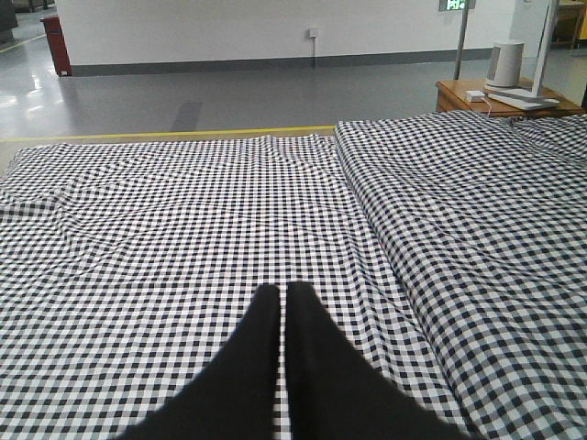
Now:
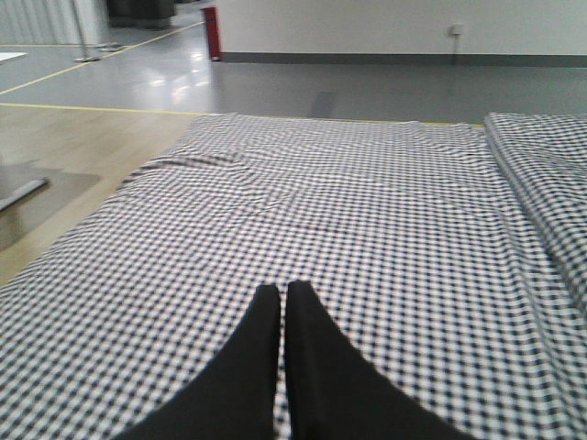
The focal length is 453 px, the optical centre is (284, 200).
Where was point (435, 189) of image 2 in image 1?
[287, 213]
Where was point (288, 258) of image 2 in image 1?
[109, 334]
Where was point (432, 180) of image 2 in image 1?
[284, 202]
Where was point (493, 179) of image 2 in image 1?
[343, 194]
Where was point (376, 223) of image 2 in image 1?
[222, 265]
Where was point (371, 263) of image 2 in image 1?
[213, 322]
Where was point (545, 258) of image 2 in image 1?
[394, 282]
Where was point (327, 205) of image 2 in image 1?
[168, 251]
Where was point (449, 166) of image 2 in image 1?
[302, 184]
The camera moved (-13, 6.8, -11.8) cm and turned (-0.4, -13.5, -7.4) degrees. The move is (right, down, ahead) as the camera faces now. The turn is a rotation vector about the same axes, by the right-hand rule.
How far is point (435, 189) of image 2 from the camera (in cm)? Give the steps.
Match in image 1: (287, 213)
Lens distortion: small
With the camera's turn undone = (287, 213) rotated by (0.4, 13.5, 7.4) degrees = (394, 218)
Disparity in x = 394 - 435 = -41 px
Pixels from centre = 394 - 284 = 110 px
Depth = (focal length * move right - pixels from centre * move ahead) / disparity = (453 * (-13) - 110 * (-11.8)) / (-41) = (-5889 - (-1298)) / (-41) = -4591 / (-41) = 112.0 cm
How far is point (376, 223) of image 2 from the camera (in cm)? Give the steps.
Match in image 1: (222, 265)
Lens distortion: small
With the camera's turn undone = (222, 265) rotated by (0.4, 13.5, 7.4) degrees = (321, 260)
Disparity in x = 321 - 376 = -55 px
Pixels from centre = 321 - 284 = 37 px
Depth = (focal length * move right - pixels from centre * move ahead) / disparity = (453 * (-13) - 37 * (-11.8)) / (-55) = (-5889 - (-436.6)) / (-55) = -5452.4 / (-55) = 99.1 cm
